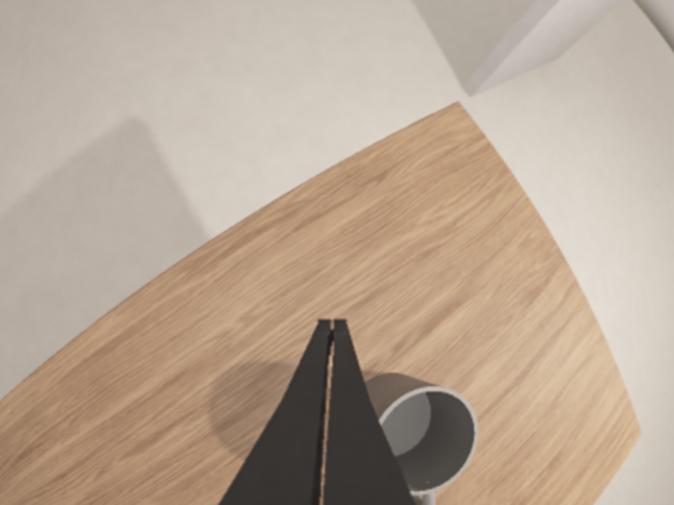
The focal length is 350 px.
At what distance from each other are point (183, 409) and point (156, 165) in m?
0.85

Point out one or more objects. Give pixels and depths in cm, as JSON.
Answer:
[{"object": "mug", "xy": [425, 432], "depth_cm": 28.3}]

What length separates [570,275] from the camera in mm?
352

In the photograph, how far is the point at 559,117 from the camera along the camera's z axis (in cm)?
125.7

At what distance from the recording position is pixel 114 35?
0.96 meters

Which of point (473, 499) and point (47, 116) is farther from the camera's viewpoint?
point (47, 116)

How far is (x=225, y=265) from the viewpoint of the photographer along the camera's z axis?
286 millimetres

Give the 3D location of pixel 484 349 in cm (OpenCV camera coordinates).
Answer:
(14.3, 9.5, 31.3)

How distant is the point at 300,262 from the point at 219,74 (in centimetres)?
97.6

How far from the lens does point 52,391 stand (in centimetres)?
23.1

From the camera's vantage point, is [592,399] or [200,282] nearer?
[200,282]

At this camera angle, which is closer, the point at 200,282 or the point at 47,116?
the point at 200,282

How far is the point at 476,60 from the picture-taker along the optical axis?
1.22m

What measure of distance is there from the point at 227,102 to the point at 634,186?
1.85 metres

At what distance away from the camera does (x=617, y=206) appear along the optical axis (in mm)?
1233

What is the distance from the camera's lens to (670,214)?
1.35 metres

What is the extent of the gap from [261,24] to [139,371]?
123.2 cm

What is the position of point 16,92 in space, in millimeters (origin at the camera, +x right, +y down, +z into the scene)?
(-1218, -606, 846)
